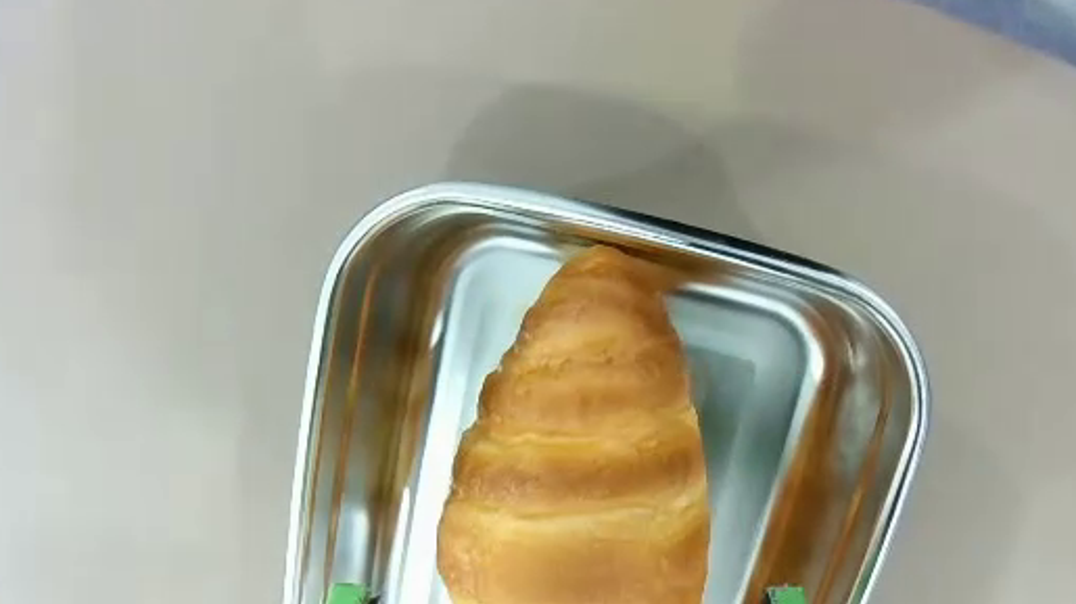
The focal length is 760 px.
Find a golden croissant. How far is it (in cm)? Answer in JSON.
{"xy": [575, 500], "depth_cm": 16.6}
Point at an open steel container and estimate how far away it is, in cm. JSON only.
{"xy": [331, 500], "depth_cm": 17.4}
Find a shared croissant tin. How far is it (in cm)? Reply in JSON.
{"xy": [855, 416], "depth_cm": 17.1}
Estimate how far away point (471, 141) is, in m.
0.191
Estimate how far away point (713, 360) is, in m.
0.195
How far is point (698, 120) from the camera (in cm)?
18.4
